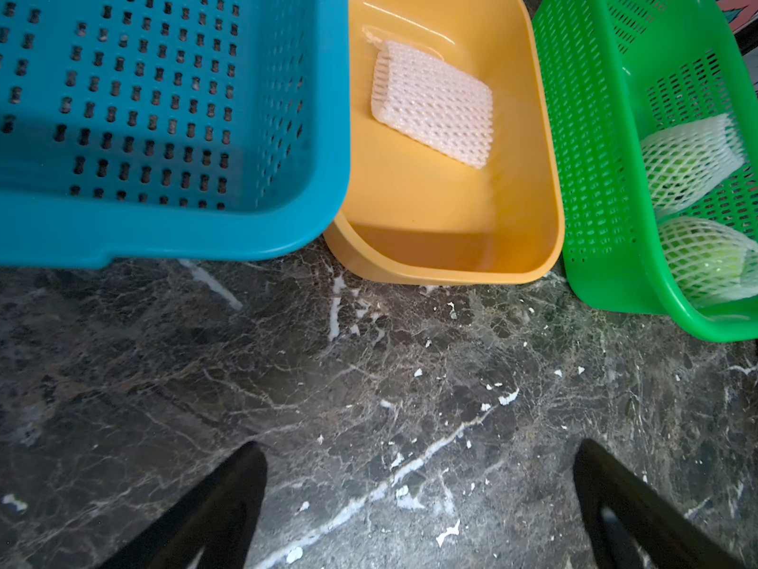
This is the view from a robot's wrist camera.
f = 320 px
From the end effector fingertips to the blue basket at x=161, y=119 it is 0.21 meters.
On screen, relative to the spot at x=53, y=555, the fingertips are higher.
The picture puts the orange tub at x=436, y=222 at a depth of 0.25 meters.
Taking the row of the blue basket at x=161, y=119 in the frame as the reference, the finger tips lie below it.
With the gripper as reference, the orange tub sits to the right.
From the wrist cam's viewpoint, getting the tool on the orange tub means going up.
